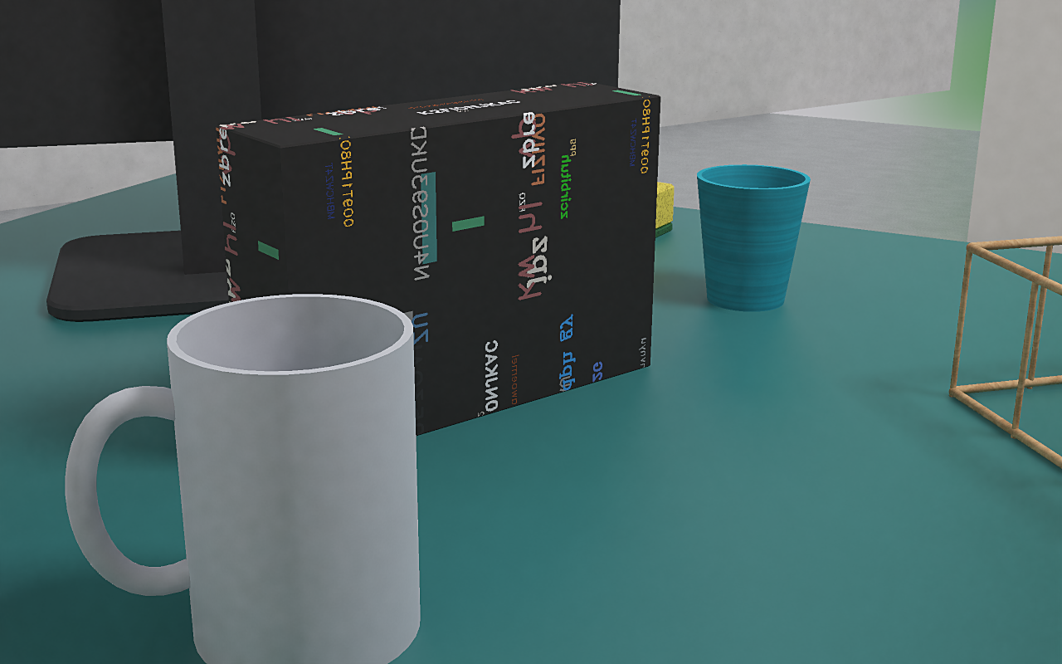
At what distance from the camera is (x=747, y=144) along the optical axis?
464.6 cm

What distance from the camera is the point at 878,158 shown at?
14.547 ft

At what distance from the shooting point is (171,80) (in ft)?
2.67

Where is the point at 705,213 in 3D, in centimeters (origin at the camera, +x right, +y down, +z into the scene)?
(10.8, -7.3, 81.3)

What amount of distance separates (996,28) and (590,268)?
9.431 feet

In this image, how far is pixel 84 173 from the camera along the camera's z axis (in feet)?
12.45

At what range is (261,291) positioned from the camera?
591 mm

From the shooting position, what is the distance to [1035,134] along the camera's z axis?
3.27 meters

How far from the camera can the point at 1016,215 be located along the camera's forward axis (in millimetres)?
3344

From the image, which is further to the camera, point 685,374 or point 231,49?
point 231,49

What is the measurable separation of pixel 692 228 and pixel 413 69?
0.853 ft

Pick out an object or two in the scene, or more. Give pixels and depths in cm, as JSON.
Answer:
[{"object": "cup", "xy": [750, 232], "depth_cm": 79.7}, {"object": "mug", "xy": [280, 480], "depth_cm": 41.6}]

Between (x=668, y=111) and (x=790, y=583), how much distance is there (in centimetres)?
456.2

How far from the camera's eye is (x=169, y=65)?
809 millimetres

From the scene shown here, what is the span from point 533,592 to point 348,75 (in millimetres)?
466

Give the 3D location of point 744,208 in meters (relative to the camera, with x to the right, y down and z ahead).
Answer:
(0.128, -0.074, 0.791)

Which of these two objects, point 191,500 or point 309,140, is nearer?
point 191,500

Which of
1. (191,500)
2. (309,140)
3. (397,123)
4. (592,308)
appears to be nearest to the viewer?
(191,500)
